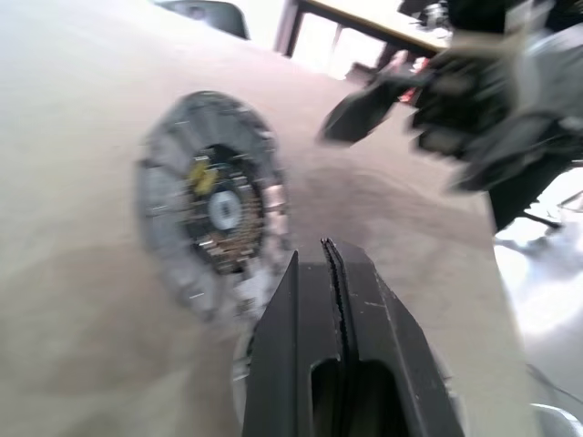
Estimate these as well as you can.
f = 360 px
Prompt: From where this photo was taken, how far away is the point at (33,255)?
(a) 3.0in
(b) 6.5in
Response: (b)

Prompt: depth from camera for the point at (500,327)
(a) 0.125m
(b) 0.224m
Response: (b)

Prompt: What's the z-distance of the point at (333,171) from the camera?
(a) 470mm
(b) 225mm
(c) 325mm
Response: (c)

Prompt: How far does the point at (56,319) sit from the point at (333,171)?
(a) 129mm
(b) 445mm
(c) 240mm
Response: (c)

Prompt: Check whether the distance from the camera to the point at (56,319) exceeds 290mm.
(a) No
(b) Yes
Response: (a)

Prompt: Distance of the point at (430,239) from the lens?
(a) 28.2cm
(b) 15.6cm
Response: (a)

